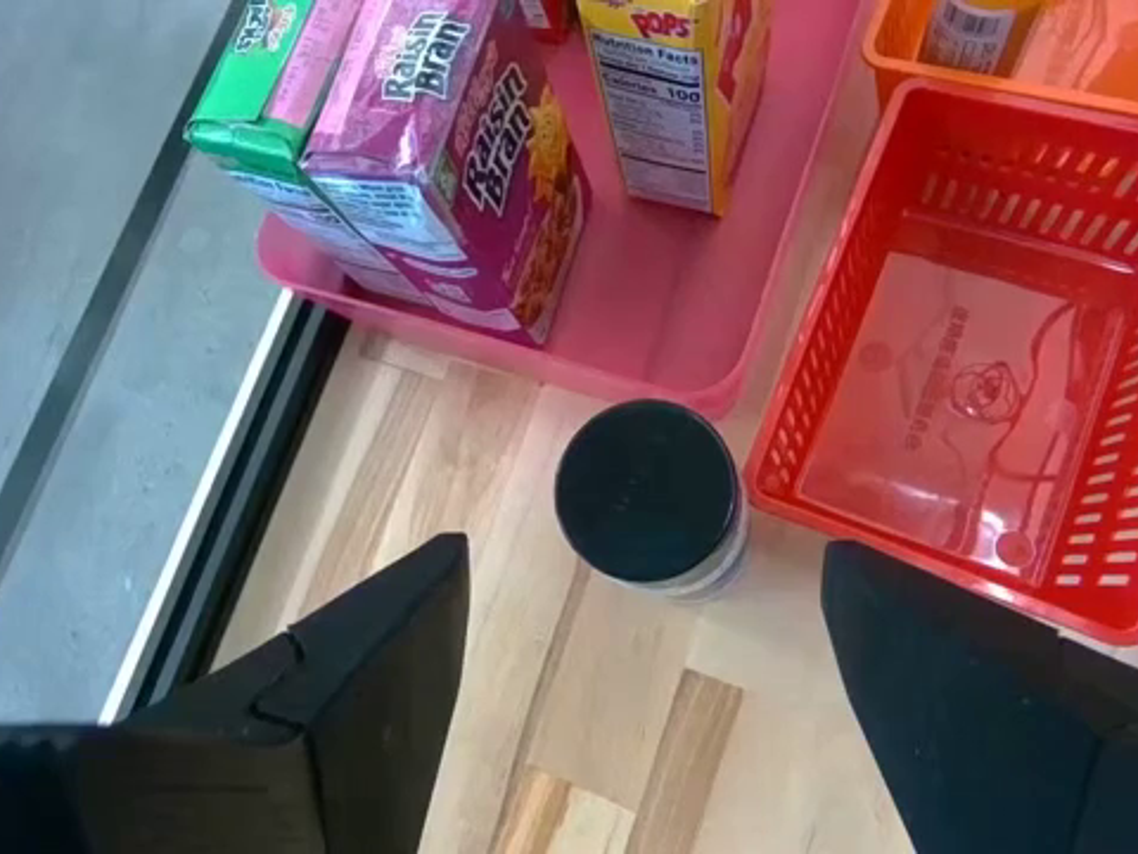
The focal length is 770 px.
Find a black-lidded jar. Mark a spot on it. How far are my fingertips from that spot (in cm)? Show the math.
Where the fingertips would meet: at (649, 569), depth ~ 11.0 cm
Black-lidded jar: at (648, 494), depth ~ 18.2 cm
Forward = object depth - fingertip depth = 18.2 - 11.0 = 7.2 cm
Right of the fingertips ~ 0.7 cm
Down from the fingertips ~ -0.5 cm
Distance = sqrt(forward**2 + right**2 + down**2) = sqrt(7.2**2 + 0.7**2 + (-0.5)**2) = 7.3 cm
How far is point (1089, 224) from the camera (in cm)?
26.7
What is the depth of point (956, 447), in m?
0.27
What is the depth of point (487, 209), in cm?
24.1
